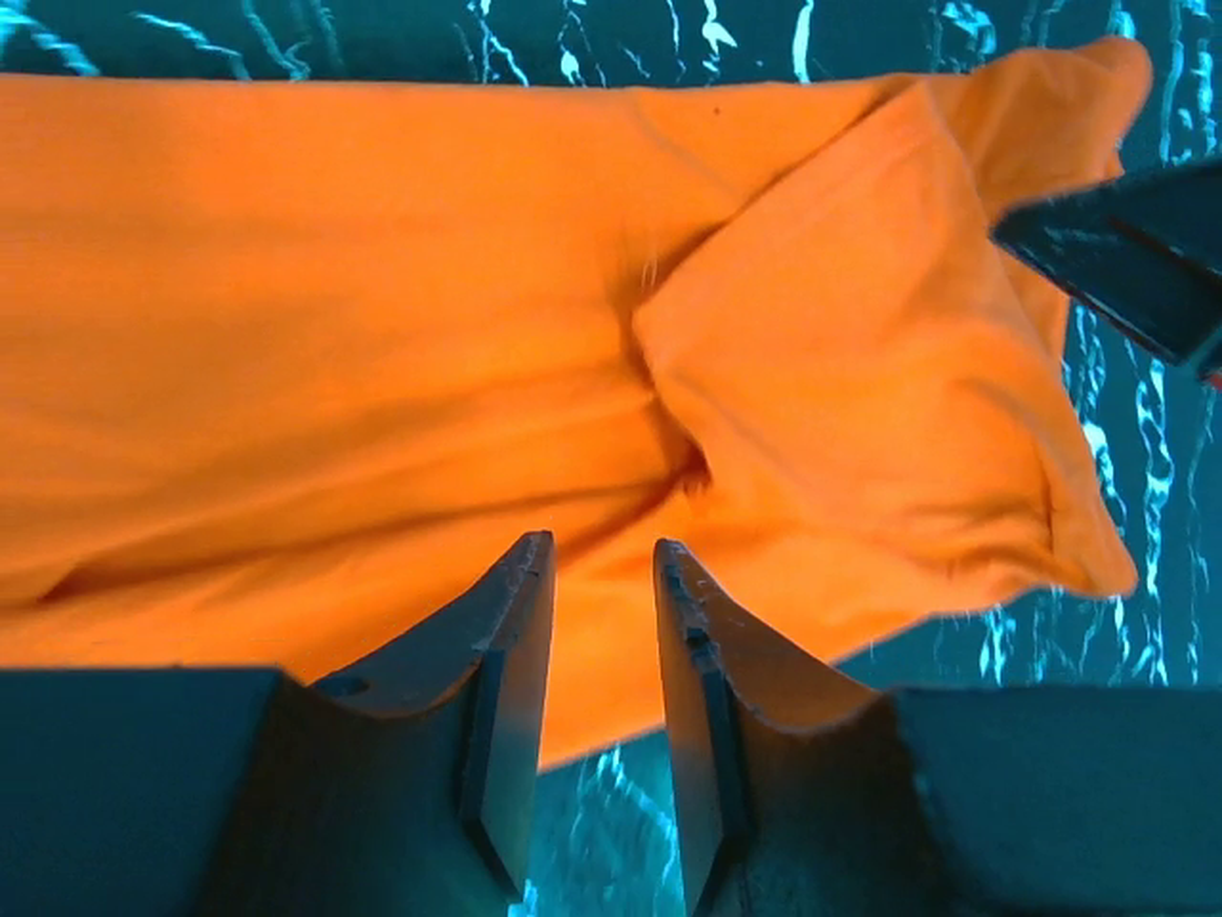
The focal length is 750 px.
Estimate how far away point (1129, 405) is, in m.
0.393
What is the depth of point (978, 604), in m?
0.317
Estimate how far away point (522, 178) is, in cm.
21.6
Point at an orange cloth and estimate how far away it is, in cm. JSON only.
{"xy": [337, 339], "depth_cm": 20.0}
